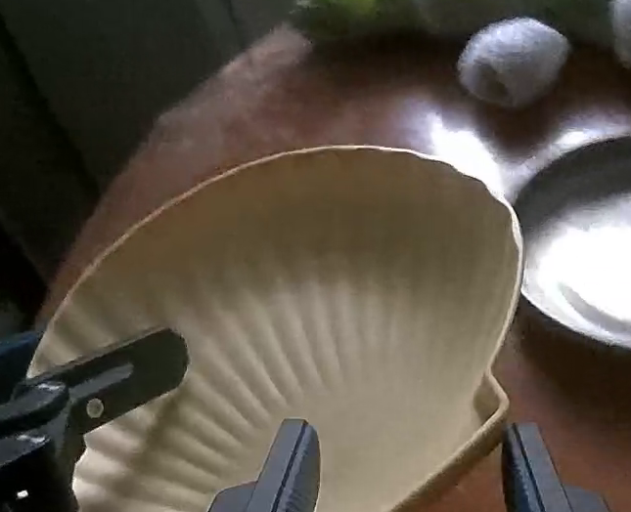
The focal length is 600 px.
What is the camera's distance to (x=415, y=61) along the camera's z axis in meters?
0.466

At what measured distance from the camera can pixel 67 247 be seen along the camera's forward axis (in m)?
1.504

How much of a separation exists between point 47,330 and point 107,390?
0.045 m

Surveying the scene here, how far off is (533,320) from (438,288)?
0.291 feet

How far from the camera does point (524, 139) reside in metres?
0.338

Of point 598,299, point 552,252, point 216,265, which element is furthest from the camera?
point 552,252

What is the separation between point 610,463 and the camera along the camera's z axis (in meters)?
0.180

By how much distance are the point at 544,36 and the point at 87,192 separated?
1.179 metres

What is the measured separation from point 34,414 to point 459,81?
0.373 meters

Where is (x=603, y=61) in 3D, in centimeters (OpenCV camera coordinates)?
(19.8, -14.1, 37.7)

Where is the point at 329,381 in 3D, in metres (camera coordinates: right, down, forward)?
(0.004, 0.037, 0.177)

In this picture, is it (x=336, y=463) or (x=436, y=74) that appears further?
(x=436, y=74)

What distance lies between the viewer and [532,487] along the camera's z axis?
92mm

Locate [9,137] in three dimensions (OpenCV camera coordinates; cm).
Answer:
(-73.0, -27.9, 128.0)

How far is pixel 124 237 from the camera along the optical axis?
0.203 metres

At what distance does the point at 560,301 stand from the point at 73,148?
47.19 inches

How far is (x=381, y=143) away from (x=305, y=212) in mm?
194

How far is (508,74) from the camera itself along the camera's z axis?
338mm

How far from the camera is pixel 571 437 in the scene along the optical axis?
0.194 meters

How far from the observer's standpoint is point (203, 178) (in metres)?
0.431

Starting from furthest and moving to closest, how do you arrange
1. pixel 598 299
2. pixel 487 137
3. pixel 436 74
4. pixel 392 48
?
pixel 392 48 > pixel 436 74 > pixel 487 137 > pixel 598 299

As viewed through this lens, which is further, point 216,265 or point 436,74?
point 436,74

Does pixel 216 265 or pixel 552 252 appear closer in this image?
pixel 216 265
